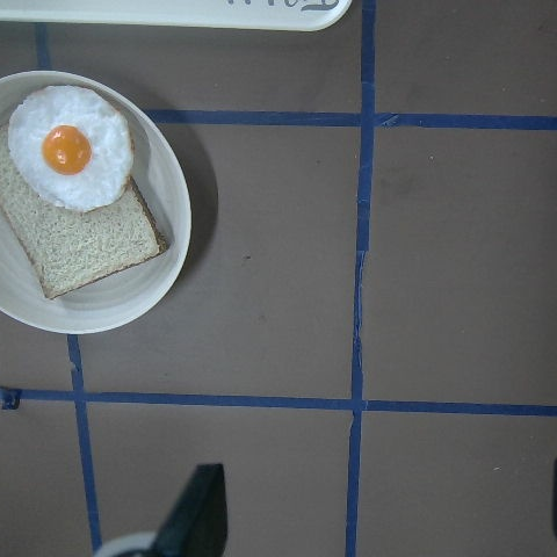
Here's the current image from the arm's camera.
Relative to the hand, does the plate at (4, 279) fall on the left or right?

left

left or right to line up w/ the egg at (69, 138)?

left

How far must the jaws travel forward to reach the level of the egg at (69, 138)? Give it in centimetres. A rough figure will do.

24 centimetres

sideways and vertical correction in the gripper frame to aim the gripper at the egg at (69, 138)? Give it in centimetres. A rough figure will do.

left 21 centimetres; up 14 centimetres

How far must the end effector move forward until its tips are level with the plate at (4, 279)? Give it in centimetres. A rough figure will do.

28 centimetres

